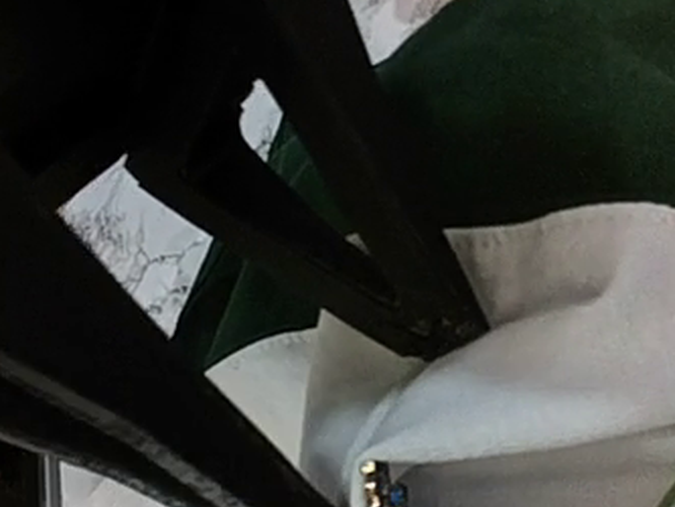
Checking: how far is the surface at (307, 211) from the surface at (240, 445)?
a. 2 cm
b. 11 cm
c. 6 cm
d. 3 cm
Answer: c
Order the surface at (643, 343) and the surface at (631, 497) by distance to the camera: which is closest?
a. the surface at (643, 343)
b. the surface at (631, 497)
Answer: a
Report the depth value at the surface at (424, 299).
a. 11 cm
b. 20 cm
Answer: a
